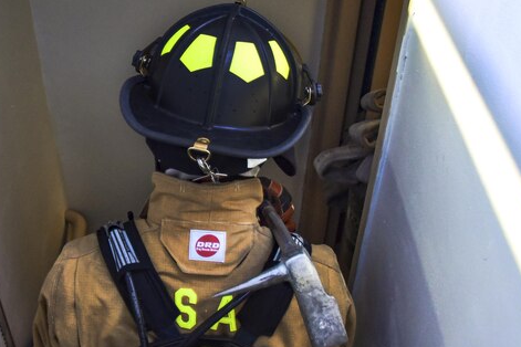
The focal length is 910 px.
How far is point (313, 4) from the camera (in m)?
1.92
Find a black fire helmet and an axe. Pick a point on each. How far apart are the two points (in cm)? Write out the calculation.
Black fire helmet: pixel (221, 91), depth ~ 137.4 cm
Axe: pixel (301, 285), depth ~ 131.3 cm
Gap across the image ~ 31.2 cm
Depth gap = 137.4 - 131.3 = 6.1 cm
Distance = sqrt(gap across the image**2 + depth gap**2) = sqrt(31.2**2 + 6.1**2) = 31.8 cm
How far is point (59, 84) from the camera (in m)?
2.04
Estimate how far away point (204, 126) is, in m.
1.38
